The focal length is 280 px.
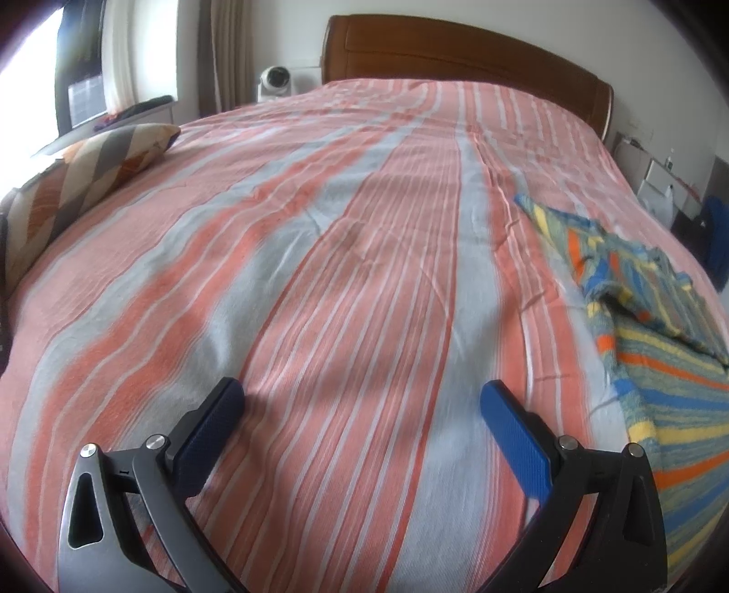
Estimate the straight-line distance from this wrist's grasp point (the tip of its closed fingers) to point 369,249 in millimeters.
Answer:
72

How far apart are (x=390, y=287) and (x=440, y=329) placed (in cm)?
3.3

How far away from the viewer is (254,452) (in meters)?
0.079

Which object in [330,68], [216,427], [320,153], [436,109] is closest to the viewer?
[216,427]

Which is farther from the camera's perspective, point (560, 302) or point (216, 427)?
point (560, 302)

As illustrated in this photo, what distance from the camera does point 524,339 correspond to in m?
0.121

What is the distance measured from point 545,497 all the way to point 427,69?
1.768 m

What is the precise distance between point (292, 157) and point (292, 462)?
29.0cm

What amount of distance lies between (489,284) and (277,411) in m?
0.126

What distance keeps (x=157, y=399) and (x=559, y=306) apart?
0.688ft

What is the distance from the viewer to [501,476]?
7.6cm

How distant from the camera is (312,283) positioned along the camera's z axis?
0.449ft

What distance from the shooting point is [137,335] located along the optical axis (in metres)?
0.101

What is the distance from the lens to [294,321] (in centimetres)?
11.9

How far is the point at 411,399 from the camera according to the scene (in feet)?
0.322

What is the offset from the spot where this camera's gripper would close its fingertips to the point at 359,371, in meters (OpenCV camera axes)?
(-0.001, -0.008, -0.025)

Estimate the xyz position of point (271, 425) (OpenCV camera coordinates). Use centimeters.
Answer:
(-3.1, 4.2, 8.7)

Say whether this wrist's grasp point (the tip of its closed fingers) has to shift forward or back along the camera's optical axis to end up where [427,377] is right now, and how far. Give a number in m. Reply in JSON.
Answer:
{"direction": "back", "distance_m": 0.026}

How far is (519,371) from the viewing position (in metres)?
0.108

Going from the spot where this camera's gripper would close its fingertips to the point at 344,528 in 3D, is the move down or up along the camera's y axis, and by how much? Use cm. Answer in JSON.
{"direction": "down", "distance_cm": 3.3}

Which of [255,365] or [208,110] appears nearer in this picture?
[255,365]

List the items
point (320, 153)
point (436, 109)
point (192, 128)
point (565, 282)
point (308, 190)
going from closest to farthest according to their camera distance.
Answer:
point (565, 282) < point (308, 190) < point (320, 153) < point (192, 128) < point (436, 109)

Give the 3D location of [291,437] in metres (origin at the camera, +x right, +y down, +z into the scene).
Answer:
(-0.024, 0.045, 0.085)

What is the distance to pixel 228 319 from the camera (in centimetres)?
11.6

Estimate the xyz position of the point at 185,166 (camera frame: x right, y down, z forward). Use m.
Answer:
(-0.213, -0.163, 0.262)

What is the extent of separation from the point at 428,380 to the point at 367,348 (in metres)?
0.028

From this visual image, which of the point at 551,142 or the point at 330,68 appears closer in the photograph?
the point at 551,142
